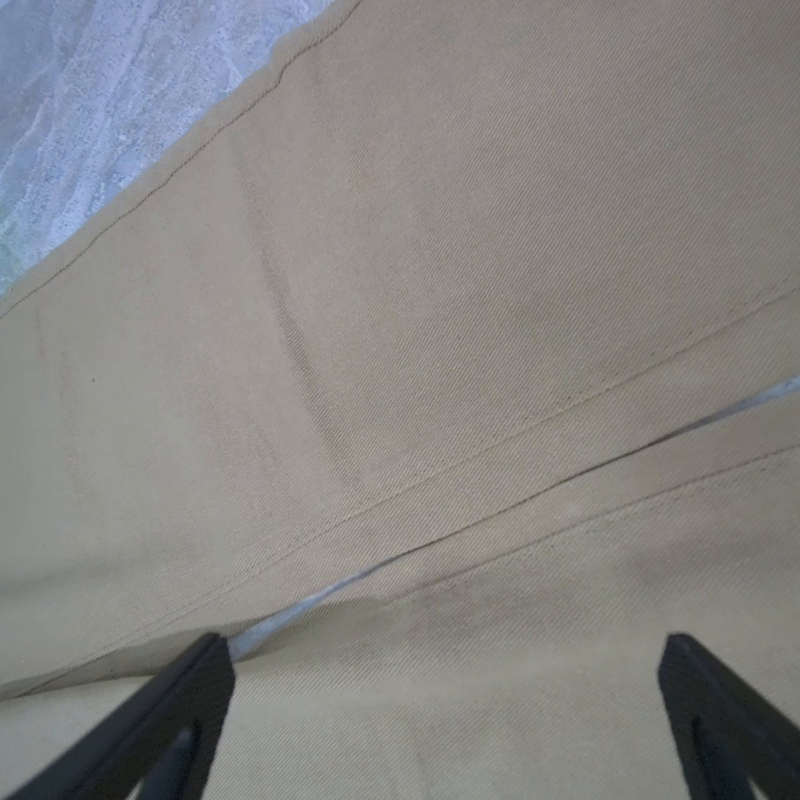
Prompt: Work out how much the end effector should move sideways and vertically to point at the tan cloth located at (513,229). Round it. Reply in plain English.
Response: Needs 2cm right and 7cm up to point at the tan cloth located at (513,229).

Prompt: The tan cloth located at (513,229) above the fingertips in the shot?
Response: Yes.

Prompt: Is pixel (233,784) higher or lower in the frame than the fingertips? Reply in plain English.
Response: Pixel (233,784) is lower in the frame.

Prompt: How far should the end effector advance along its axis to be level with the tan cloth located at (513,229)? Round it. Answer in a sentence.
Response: The tan cloth located at (513,229) is 12cm ahead.

